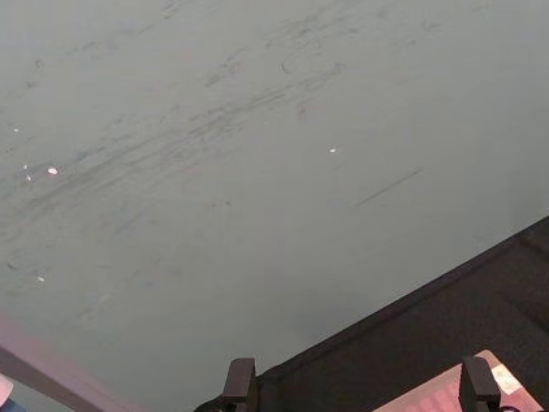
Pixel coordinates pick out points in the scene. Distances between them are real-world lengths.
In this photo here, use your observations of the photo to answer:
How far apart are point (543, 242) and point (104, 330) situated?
51.9 centimetres

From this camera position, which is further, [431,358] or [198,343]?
[198,343]

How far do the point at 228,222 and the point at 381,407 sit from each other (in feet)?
1.089

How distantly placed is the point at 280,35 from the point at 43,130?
0.294m

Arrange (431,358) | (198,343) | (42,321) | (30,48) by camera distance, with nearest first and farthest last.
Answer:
(431,358) < (30,48) < (42,321) < (198,343)

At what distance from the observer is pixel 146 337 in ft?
2.230

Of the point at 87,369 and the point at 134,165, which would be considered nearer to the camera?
the point at 134,165

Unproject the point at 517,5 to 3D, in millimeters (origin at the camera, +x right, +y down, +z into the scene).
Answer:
(331, -274, 655)

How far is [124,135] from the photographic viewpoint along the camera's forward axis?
0.618m

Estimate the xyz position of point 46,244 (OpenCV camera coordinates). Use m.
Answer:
(-0.265, 0.045, 0.631)

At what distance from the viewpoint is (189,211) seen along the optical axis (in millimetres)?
652

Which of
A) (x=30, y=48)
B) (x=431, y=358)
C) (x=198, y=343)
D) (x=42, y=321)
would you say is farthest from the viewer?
(x=198, y=343)

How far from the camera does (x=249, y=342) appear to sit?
71.0 cm

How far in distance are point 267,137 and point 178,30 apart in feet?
0.535

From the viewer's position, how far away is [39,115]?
1.960 feet

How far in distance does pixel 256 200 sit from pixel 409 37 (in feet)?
0.955

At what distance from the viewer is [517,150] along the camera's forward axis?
2.359 feet

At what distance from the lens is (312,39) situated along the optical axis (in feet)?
2.053

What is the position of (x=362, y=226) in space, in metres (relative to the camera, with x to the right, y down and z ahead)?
(0.122, 0.029, 0.703)

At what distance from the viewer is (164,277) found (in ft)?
2.184

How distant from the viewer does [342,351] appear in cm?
46.2

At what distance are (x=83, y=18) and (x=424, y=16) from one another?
0.412m

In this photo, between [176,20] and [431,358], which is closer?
[431,358]
